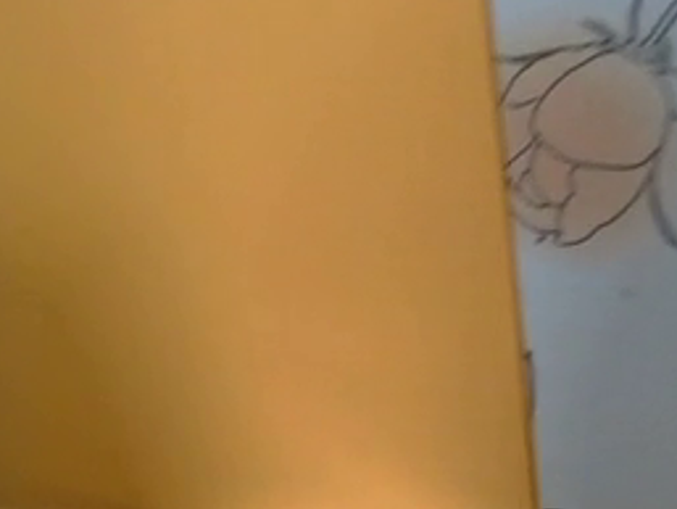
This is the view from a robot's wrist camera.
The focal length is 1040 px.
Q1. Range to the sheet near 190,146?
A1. Approximately 0.124m.

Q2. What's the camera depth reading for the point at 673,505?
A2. Approximately 0.089m.

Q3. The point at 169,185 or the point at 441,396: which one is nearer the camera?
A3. The point at 441,396.

